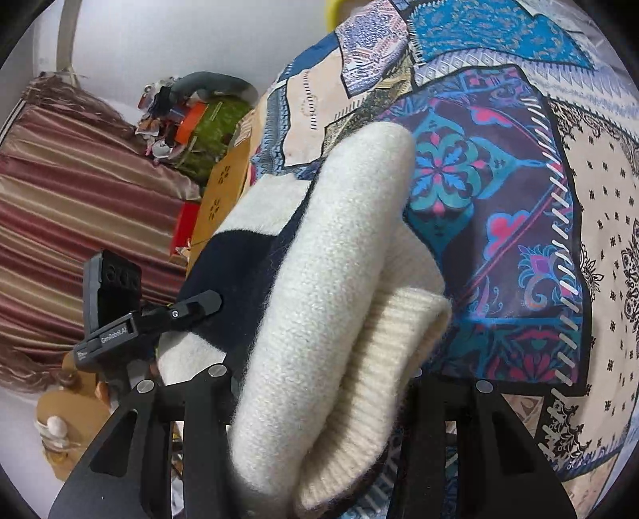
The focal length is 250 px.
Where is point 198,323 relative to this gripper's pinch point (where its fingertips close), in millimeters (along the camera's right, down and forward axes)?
(-89, 9, 45)

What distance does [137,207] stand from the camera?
1.36 meters

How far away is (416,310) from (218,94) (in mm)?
1726

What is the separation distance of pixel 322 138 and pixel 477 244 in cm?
39.3

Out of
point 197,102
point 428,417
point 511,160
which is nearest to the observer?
point 428,417

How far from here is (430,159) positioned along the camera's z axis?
0.15 m

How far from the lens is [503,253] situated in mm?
110

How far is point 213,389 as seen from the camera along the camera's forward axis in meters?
0.07

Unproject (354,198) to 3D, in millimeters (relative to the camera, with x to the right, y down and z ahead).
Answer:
(12, -19, 68)

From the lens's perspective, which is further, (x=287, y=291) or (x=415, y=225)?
(x=415, y=225)

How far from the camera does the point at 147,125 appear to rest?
1.30 metres

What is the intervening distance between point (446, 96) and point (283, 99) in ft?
1.50

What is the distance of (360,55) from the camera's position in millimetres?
336

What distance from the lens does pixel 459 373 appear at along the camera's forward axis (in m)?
0.11

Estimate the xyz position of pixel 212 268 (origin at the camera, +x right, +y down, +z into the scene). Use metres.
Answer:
(-0.083, 0.003, 0.195)

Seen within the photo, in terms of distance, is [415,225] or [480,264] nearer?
[480,264]

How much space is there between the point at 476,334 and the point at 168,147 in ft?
6.26

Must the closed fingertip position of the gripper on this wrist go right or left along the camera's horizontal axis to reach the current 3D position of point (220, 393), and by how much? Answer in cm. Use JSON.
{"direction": "left", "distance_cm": 3.1}

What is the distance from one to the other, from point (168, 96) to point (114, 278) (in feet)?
5.01

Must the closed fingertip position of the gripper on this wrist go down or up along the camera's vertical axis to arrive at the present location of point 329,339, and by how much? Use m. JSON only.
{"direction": "up", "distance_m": 0.018}

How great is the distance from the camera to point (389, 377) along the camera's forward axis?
56mm

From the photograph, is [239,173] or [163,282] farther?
[163,282]

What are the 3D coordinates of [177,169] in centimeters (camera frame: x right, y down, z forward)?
(-102.9, -72.8, 157.8)

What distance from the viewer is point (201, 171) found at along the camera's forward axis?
5.160 ft

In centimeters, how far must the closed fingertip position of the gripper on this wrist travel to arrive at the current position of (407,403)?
7.1

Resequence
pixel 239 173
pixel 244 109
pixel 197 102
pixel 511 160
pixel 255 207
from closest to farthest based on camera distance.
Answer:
pixel 511 160 < pixel 255 207 < pixel 239 173 < pixel 197 102 < pixel 244 109

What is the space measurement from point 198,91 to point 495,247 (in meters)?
1.66
